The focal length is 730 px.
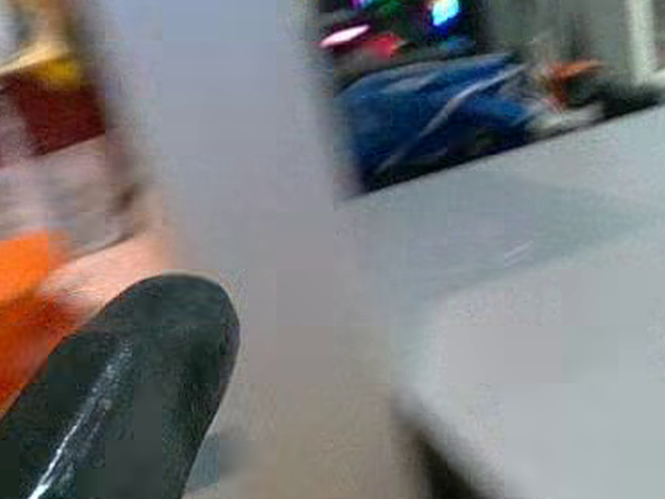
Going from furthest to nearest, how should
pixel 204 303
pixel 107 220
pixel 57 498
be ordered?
pixel 107 220 > pixel 204 303 > pixel 57 498

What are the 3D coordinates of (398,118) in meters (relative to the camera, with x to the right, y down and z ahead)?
(0.098, -0.190, 1.048)

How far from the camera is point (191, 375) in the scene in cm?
8.9

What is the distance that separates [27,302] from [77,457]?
1.031ft

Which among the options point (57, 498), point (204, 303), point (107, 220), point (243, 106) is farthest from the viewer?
point (107, 220)

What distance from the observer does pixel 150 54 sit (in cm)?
31.9

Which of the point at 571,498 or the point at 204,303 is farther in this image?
the point at 571,498

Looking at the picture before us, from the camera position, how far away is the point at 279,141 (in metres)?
0.341

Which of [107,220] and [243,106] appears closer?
[243,106]

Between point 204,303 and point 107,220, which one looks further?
point 107,220

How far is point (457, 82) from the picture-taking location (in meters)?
1.050

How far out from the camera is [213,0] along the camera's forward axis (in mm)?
320

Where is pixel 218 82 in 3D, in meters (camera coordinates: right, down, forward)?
(-0.050, -0.074, 0.329)

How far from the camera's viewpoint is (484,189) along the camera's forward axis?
0.870 m

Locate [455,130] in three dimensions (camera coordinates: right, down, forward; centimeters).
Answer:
(18.3, -17.5, 105.9)

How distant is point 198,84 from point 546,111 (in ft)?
2.968

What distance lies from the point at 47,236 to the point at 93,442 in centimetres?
44.2

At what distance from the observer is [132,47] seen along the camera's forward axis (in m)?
0.317

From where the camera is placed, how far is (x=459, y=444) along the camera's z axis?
15.60 inches

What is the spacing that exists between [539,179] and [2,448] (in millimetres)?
857

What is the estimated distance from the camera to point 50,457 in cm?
6.4

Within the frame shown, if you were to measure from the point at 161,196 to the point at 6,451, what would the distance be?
0.278m

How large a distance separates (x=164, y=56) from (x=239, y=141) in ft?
0.159
